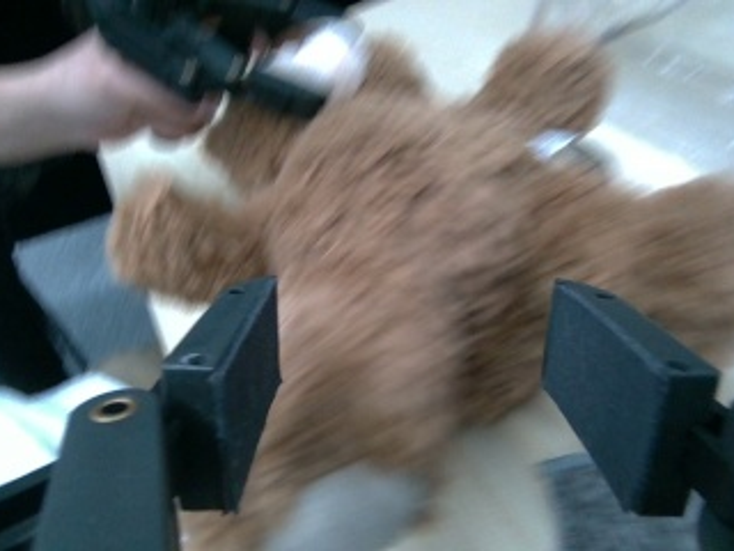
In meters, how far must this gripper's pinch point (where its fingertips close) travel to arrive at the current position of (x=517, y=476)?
0.142

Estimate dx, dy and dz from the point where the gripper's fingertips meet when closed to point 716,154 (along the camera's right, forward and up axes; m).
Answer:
(0.227, 0.222, 0.088)

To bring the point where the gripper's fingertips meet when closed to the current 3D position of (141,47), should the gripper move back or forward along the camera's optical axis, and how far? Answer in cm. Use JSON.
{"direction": "forward", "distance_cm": 11.8}

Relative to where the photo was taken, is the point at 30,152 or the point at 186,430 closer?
the point at 186,430

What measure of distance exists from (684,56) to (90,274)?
1568mm

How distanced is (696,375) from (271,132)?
25.6 centimetres

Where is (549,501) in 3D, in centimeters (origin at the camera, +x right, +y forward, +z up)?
(7.4, 20.2, -9.2)

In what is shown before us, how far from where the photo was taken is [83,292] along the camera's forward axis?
1454mm

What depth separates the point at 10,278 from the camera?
0.474m

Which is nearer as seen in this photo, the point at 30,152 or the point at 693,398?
the point at 693,398

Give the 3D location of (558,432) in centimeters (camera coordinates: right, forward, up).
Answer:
(8.6, 22.5, -7.1)

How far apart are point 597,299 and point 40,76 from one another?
0.321 m

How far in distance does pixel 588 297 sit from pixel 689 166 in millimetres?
306

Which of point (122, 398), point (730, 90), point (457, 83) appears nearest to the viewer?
point (122, 398)

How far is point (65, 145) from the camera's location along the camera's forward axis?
1.018ft

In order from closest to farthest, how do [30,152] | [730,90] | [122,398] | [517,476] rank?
1. [122,398]
2. [517,476]
3. [30,152]
4. [730,90]

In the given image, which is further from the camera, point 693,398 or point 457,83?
point 457,83

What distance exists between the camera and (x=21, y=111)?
291 mm

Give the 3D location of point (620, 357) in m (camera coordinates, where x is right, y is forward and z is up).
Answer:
(0.040, 0.078, -0.013)

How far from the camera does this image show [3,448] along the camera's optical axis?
27.8 centimetres

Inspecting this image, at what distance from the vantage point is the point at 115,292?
56.19 inches

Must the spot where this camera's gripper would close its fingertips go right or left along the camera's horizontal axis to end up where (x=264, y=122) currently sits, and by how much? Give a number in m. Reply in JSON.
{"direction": "left", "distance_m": 0.066}

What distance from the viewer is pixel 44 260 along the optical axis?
1.618 meters

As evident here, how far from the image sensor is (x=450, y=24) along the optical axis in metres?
0.589

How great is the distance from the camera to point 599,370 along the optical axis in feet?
0.275

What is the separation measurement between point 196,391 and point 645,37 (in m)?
0.552

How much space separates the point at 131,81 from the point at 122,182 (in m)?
0.244
